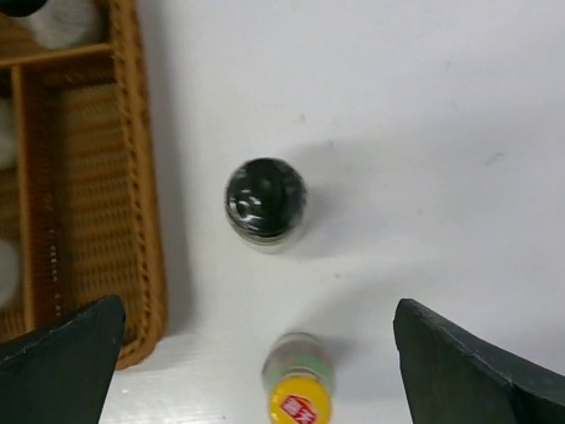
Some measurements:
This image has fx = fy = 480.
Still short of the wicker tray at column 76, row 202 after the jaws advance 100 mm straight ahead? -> yes
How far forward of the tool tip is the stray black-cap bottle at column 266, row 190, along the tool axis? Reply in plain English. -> 158 mm along the approach axis.
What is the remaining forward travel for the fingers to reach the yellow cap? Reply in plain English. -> Close to 14 mm.
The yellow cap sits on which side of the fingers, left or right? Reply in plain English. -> Looks like right.
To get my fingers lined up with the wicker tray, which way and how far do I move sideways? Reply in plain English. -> Probably 180 mm left.
